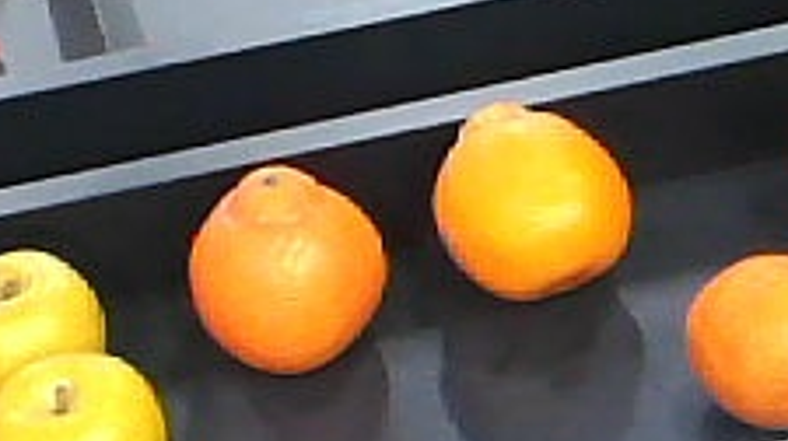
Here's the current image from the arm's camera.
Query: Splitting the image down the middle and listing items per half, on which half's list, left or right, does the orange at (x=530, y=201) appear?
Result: Right.
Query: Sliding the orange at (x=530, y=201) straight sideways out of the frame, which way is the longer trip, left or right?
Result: Left.
